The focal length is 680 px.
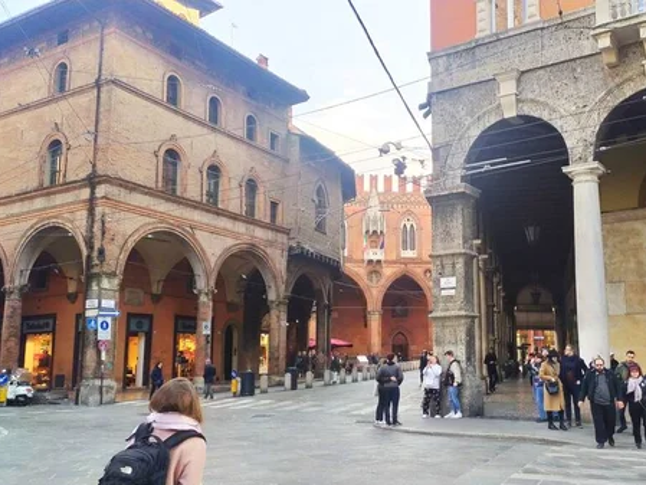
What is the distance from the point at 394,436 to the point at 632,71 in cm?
878

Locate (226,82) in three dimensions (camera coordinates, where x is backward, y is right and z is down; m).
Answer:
(-30.55, -4.32, -7.17)

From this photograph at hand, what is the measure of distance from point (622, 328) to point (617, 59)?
6.66 metres

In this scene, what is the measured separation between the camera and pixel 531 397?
19.6 meters

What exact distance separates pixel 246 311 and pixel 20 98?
15028mm

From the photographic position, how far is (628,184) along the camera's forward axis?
16.8 m

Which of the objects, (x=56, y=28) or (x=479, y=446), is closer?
(x=479, y=446)

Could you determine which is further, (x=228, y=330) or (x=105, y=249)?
(x=228, y=330)

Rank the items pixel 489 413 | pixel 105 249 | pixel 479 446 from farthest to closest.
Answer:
pixel 105 249
pixel 489 413
pixel 479 446

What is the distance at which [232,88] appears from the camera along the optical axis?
101 ft

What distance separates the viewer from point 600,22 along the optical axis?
43.9 ft

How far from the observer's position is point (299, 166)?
35607 mm

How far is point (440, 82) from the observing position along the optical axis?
16212mm

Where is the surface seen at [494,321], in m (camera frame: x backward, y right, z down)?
(-26.55, 6.79, 3.14)

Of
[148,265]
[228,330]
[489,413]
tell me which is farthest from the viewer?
[228,330]

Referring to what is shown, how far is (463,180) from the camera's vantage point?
52.3ft

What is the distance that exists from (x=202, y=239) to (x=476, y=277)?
13.3 metres

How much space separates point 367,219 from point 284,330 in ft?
82.0

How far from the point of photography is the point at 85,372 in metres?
22.9

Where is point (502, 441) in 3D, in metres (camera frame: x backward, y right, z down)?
(-11.75, 3.16, 3.49)

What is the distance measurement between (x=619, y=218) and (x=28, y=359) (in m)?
24.7

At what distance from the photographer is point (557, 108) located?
14543 mm

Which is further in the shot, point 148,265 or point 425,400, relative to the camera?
point 148,265
